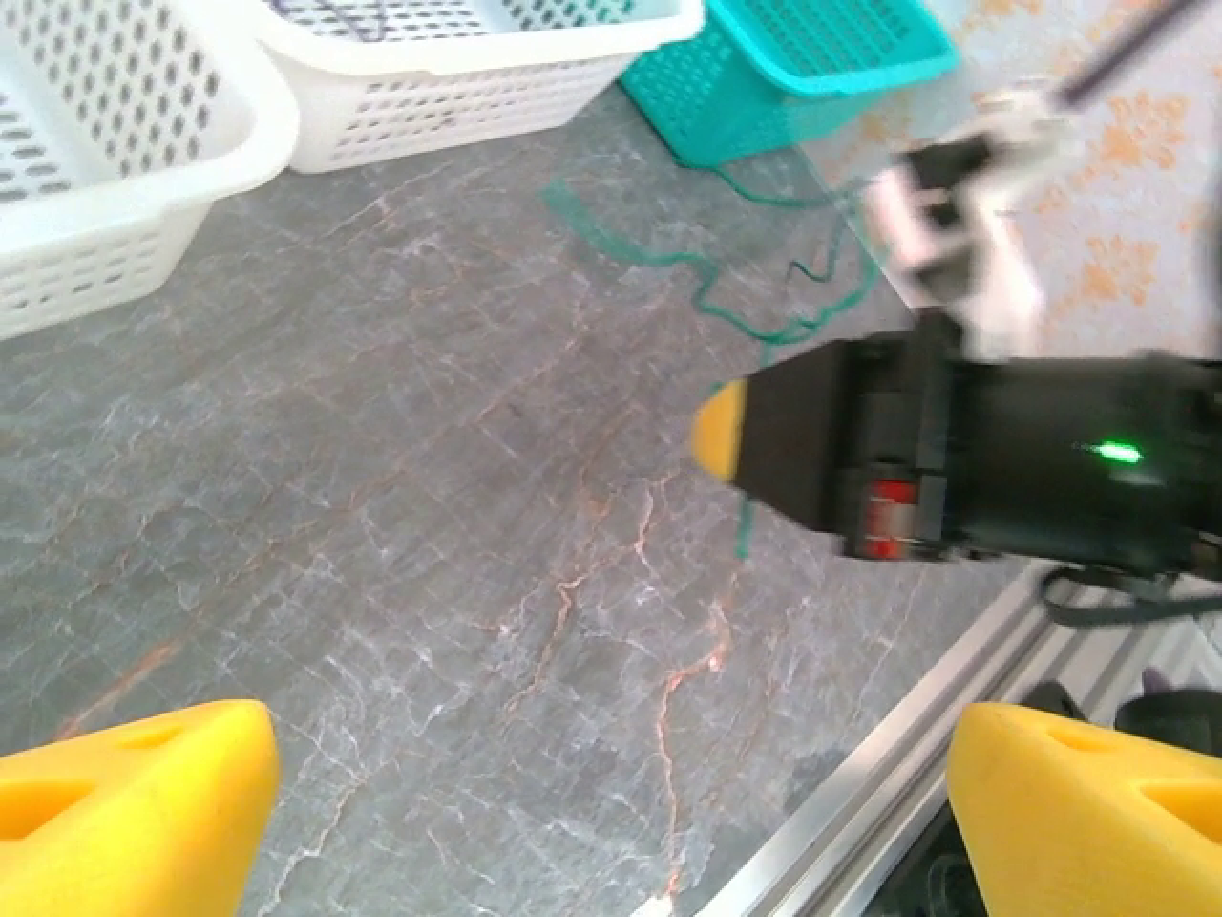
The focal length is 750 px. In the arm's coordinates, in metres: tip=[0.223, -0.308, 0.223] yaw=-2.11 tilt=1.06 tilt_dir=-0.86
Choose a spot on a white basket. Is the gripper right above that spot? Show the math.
White basket: at (142, 115)
Spot straight below the gripper: (323, 836)
Offset right in the image ≈ -0.121 m
Offset up in the image ≈ 0.248 m
Image right, in the arm's axes = (cos(yaw), sin(yaw)) = (cos(-2.11), sin(-2.11)) = (-0.513, -0.858)
Image up, in the arm's axes = (-sin(yaw), cos(yaw)) = (0.858, -0.513)
Move = offset right × image right + offset up × image up = -0.121 × (-0.513, -0.858) + 0.248 × (0.858, -0.513) = (0.275, -0.023) m
New position = tip + move = (0.223, -0.308) + (0.275, -0.023) = (0.498, -0.331) m
Length of the move = √(0.275² + (-0.023)²) = 0.276 m
Lined up (within 0.02 m)? 0.276 ≥ 0.02, so no
